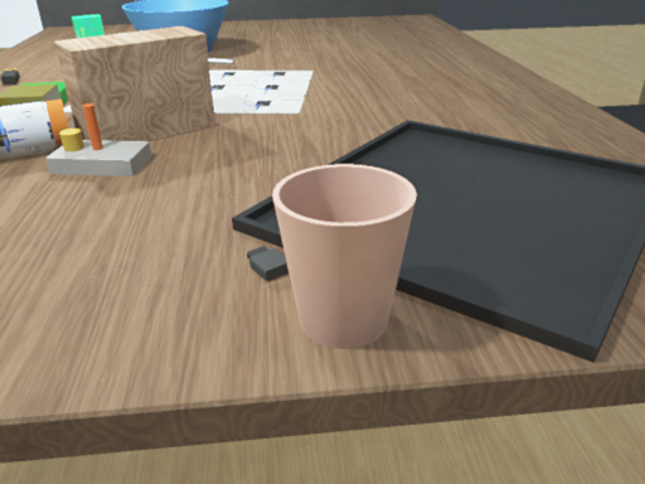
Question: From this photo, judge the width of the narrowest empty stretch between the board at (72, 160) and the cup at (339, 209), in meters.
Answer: 0.256 m.

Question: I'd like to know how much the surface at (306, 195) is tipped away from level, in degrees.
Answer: 82°.

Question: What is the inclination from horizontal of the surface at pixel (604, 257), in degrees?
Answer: 0°.

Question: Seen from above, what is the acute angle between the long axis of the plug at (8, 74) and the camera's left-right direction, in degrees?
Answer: 71°.

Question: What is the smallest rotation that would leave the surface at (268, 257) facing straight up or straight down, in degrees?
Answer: 3°.

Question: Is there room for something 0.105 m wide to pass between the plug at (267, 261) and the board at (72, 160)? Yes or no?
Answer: Yes.

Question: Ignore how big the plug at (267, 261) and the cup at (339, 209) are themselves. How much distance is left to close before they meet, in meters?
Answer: 0.034 m.

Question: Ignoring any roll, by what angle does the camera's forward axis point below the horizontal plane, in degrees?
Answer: 30°.

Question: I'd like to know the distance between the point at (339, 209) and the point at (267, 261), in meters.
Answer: 0.070 m.

